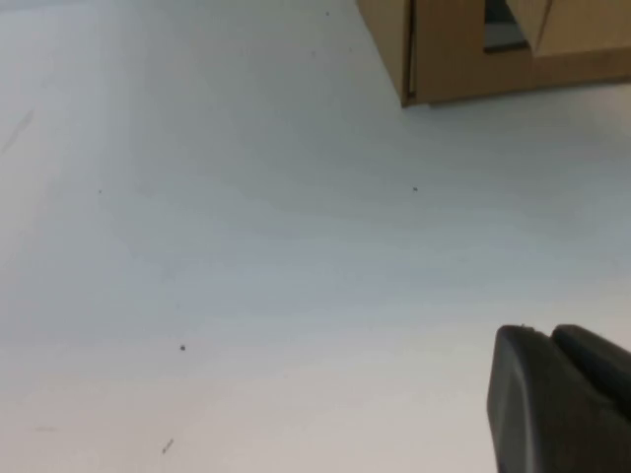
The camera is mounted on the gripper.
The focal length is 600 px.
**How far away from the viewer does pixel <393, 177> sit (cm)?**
37cm

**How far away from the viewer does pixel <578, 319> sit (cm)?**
28cm

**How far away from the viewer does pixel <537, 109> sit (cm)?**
42cm

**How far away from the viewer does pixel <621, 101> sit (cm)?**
41cm

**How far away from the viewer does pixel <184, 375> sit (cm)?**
27cm

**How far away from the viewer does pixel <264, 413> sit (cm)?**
26cm

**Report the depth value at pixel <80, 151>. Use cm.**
43cm

